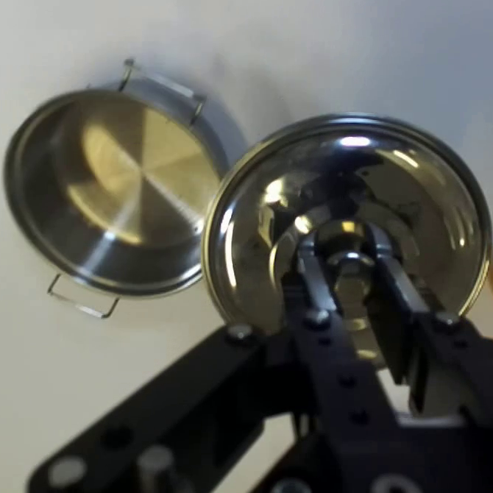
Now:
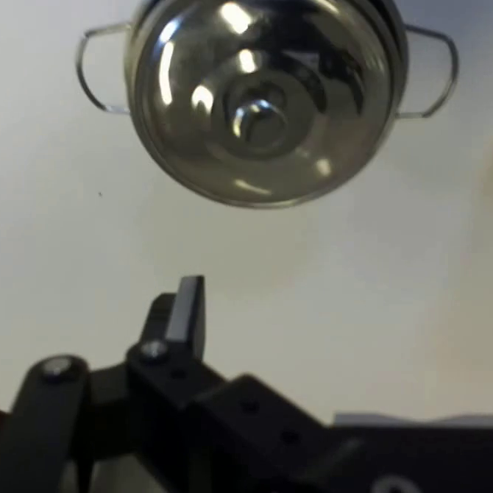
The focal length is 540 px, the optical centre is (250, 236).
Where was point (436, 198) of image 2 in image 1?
out of view
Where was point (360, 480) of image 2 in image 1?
on the gripper
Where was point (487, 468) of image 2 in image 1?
on the gripper
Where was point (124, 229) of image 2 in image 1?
out of view
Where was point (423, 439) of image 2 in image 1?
on the gripper
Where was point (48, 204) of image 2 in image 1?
out of view
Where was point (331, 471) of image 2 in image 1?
on the gripper
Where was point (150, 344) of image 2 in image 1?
on the gripper
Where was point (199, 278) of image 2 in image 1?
on the gripper
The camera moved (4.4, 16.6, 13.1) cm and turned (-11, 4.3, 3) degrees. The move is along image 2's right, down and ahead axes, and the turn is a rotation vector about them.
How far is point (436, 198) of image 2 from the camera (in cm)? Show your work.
In image 1: out of view, so can't triangulate
Estimated depth ≈ 29.8 cm
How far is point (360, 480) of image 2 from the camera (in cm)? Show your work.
In image 1: it moves with the camera, so can't triangulate
Estimated depth ≈ 7.3 cm
